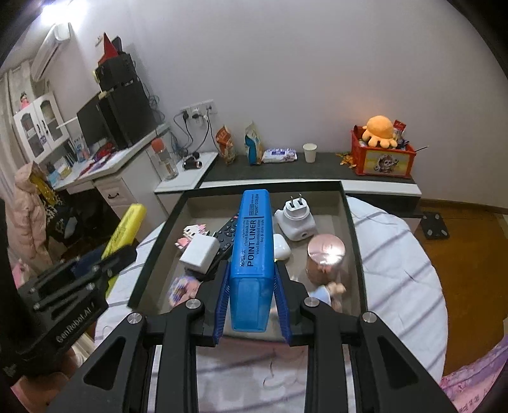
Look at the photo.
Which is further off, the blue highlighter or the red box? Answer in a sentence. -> Comparing the red box and the blue highlighter, the more distant object is the red box.
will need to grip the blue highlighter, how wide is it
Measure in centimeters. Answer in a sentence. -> Side to side, the width of the blue highlighter is about 2.4 cm.
